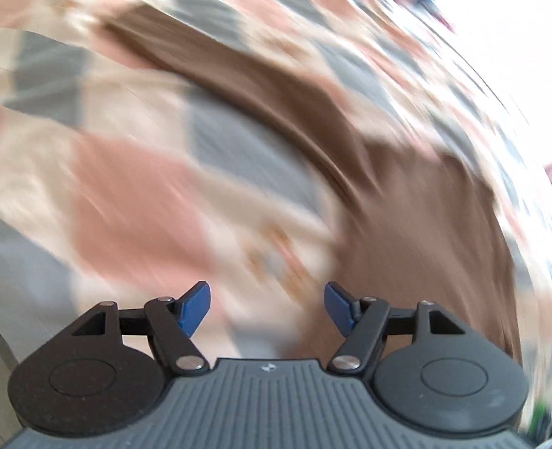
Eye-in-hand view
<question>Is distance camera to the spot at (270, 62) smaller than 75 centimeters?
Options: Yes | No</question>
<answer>Yes</answer>
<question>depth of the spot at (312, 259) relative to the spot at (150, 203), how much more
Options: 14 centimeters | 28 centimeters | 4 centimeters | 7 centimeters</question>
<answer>4 centimeters</answer>
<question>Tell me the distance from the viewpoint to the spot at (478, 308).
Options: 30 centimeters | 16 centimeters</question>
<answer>30 centimeters</answer>
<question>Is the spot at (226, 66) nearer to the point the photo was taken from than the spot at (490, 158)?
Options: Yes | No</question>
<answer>Yes</answer>
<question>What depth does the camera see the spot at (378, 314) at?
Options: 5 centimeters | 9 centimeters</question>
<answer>9 centimeters</answer>
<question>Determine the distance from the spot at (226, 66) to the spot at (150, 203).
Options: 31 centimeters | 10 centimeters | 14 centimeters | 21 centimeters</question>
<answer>21 centimeters</answer>
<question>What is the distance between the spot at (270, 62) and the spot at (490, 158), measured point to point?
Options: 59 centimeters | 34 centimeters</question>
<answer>59 centimeters</answer>
